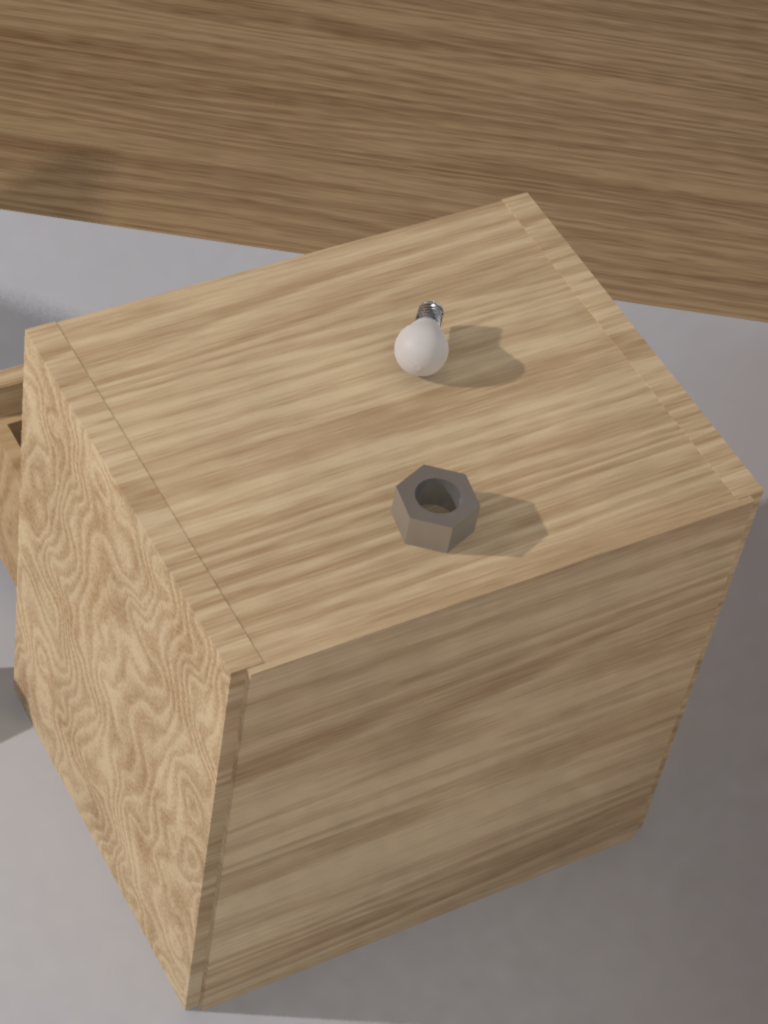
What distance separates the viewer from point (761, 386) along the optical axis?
155.9cm

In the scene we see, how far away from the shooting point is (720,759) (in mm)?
1364

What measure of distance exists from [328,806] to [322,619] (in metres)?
0.124

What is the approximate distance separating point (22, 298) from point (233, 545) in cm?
50.4

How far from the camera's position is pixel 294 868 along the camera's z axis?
3.818 feet

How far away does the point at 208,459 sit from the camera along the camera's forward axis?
1099 mm

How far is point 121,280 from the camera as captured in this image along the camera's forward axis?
5.080 feet

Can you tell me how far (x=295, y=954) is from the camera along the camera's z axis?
1228mm

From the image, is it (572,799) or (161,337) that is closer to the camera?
(161,337)

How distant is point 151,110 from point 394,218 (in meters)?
0.308

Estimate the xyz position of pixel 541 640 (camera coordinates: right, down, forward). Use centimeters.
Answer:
(7.0, 5.7, 112.2)

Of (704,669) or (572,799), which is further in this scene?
(704,669)

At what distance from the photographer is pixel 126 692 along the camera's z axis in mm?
1158

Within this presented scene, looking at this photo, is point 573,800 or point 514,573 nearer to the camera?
point 514,573

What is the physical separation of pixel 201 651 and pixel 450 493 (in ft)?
0.427

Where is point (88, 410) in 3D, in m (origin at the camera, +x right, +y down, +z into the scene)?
(-0.129, -0.044, 1.108)

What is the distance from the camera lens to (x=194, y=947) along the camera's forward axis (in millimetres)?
1180
